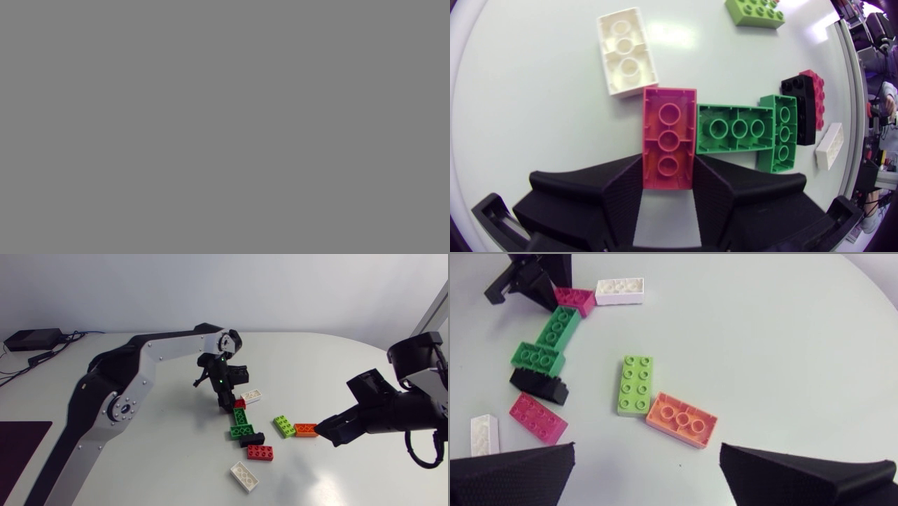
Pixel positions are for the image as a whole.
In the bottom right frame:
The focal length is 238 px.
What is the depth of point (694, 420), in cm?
23.0
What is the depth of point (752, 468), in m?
0.08
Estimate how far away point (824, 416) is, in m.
0.24
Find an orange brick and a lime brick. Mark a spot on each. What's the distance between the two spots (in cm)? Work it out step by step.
Orange brick: pixel (682, 417), depth ≈ 22.8 cm
Lime brick: pixel (637, 383), depth ≈ 23.9 cm
Gap in the image plane ≈ 5.5 cm
Depth gap = 23.9 − 22.8 = 1.1 cm
Total distance = √(gap in the image plane² + depth gap²) = √(5.5² + 1.1²) = 5.6 cm
